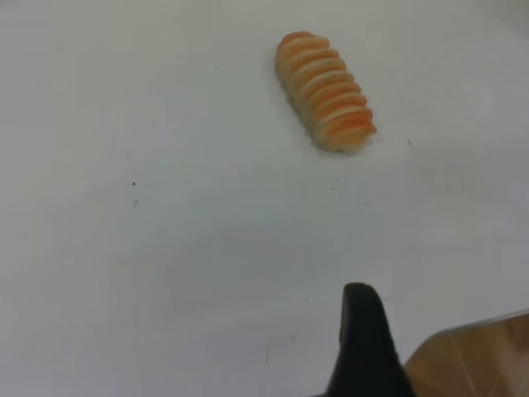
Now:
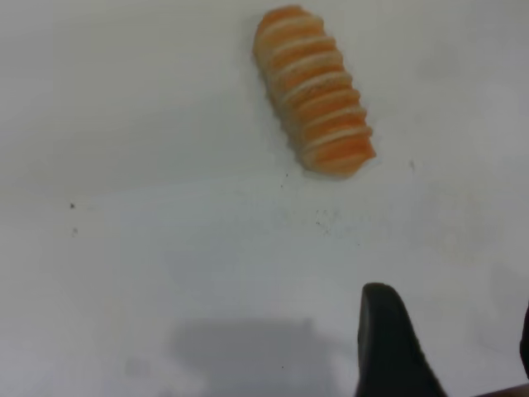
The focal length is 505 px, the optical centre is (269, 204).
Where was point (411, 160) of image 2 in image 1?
[408, 139]
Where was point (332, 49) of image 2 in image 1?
[336, 57]
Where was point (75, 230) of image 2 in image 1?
[134, 201]
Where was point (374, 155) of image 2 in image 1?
[374, 130]
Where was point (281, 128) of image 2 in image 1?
[299, 121]
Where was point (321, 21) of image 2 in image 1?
[327, 40]
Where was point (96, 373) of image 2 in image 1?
[149, 308]
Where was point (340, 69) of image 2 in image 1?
[343, 70]
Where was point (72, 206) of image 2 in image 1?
[134, 184]
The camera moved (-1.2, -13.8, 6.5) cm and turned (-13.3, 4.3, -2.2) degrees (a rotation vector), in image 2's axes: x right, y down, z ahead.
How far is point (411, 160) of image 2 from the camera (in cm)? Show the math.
Same point in image 1: (408, 139)
Lens distortion: small
Corrected for the turn = (408, 139) rotated by (13.3, -4.3, 2.2) degrees = (379, 21)
Shift in y = 21 − 160 = -139 px
Pixels from centre = 21 − 204 = -183 px
Depth = (focal length × move down − pixels from centre × move ahead) / shift = (505 × (-13.8) − (-183) × 6.5) / (-139) = (-6969 − (-1189.5)) / (-139) = -5779.5 / (-139) = 41.6 cm
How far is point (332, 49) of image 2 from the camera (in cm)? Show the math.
Same point in image 1: (336, 57)
Lens distortion: small
Corrected for the turn = (336, 57) rotated by (13.3, -4.3, 2.2) degrees = (311, -78)
Shift in y = -78 − 49 = -127 px
Pixels from centre = -78 − 204 = -282 px
Depth = (focal length × move down − pixels from centre × move ahead) / shift = (505 × (-13.8) − (-282) × 6.5) / (-127) = (-6969 − (-1833)) / (-127) = -5136 / (-127) = 40.4 cm
